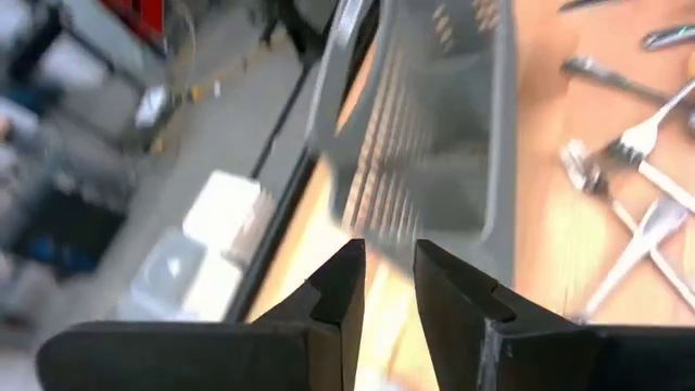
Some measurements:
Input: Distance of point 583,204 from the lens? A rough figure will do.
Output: Point 583,204 appears at a camera distance of 0.3 meters.
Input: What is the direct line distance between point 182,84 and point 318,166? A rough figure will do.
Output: Measured in 3D, the distance from point 182,84 to point 318,166 is 3.2 meters.
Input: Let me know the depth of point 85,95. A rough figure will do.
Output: The scene depth at point 85,95 is 3.0 meters.
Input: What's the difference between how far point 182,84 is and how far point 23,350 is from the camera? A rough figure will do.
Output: Point 182,84 sits deeper in the scene than point 23,350, by 0.9 meters.
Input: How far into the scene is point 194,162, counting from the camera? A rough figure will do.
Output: The depth of point 194,162 is 2.4 meters.
